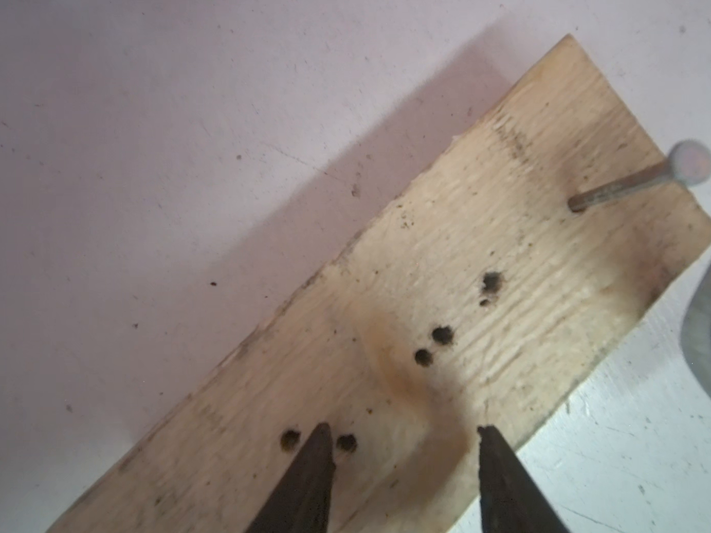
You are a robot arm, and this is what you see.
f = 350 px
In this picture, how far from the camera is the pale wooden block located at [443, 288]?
10.1 cm
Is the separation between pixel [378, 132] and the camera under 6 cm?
No
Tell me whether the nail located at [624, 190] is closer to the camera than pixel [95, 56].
Yes
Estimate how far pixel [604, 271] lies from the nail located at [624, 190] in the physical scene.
2.5 cm
